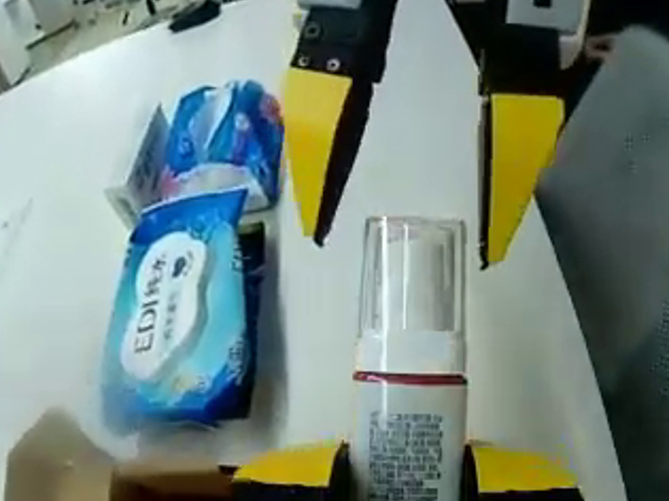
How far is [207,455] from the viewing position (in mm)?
265

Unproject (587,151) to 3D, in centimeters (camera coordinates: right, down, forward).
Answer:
(18.3, -7.3, 28.5)

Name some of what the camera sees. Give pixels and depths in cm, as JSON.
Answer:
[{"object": "spray bottle", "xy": [408, 468], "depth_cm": 9.3}]

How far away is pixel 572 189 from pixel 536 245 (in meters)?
0.05

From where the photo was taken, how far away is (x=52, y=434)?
0.20m

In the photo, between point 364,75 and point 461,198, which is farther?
point 461,198

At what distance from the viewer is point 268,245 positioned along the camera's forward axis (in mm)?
356

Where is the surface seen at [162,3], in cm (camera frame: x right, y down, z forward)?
(-129.4, -171.4, 267.4)

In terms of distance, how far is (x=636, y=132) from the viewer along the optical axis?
239 millimetres

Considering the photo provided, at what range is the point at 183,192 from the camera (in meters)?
0.37

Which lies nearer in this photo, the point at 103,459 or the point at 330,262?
the point at 103,459

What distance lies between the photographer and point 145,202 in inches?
14.49

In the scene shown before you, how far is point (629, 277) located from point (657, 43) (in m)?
0.16

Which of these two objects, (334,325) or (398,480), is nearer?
(398,480)

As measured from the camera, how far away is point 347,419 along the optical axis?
0.26m

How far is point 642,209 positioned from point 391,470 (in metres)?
0.25

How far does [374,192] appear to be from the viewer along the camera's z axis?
0.37m

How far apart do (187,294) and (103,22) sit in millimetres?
4104
